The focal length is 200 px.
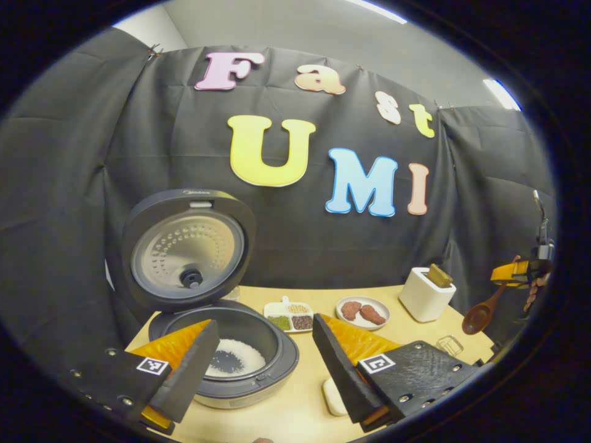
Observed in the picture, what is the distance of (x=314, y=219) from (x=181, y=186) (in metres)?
0.566

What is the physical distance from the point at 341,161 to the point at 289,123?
28.9cm

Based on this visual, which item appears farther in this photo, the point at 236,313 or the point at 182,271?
the point at 236,313

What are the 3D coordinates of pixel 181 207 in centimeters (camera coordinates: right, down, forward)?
(-15.7, -2.3, 23.9)

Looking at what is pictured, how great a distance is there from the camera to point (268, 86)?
71.2 cm

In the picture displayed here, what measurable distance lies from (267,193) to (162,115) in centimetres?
62.5

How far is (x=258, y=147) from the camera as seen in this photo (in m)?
0.736

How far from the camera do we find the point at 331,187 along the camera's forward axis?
0.820m

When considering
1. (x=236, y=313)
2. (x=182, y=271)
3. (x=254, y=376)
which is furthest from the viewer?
(x=236, y=313)

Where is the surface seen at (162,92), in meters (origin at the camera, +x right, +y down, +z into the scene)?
(-0.572, -0.702, 0.562)

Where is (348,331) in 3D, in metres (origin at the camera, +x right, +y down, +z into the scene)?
(0.039, 0.082, 0.109)

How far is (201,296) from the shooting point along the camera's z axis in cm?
34.8

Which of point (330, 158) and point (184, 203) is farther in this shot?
point (330, 158)

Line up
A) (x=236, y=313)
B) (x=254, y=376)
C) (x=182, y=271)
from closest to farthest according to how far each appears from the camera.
(x=254, y=376) < (x=182, y=271) < (x=236, y=313)

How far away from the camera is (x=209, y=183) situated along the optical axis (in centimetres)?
70.8

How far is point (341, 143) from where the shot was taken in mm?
804

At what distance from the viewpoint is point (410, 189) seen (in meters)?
0.898

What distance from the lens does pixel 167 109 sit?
1.941 feet

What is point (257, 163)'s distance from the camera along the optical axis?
0.742 metres

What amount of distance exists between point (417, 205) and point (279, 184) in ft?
2.455

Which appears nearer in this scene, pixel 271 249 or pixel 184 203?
pixel 184 203

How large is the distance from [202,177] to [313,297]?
716mm

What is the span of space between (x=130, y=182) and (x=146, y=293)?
62.6 cm
